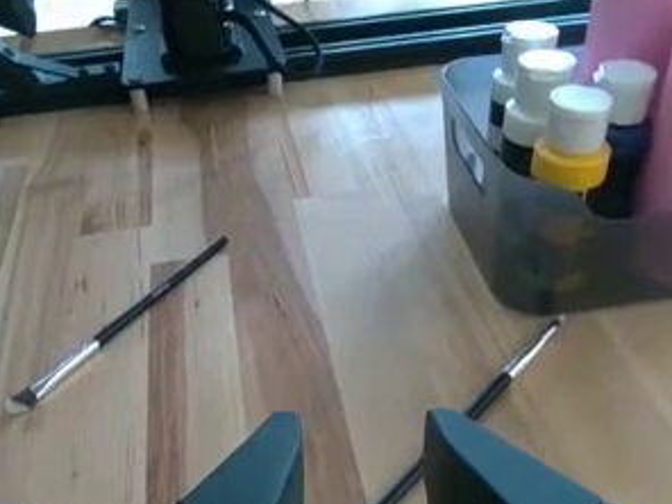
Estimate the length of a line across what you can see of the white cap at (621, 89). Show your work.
Physical span ≈ 2.9 cm
Edge pixels: (612, 123), (630, 60)
Span in pixels = √((630 − 612)² + (123 − 60)²) = 66 px
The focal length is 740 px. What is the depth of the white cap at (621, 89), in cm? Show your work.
Distance from the camera = focal length × physical span ÷ span in pixels = 740 × 2.9 ÷ 66 = 32.5 cm
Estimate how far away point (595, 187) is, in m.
0.348
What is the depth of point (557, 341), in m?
0.354
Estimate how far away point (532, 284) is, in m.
0.355
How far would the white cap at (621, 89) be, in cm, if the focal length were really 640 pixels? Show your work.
Distance from the camera = focal length × physical span ÷ span in pixels = 640 × 2.9 ÷ 66 = 28.1 cm
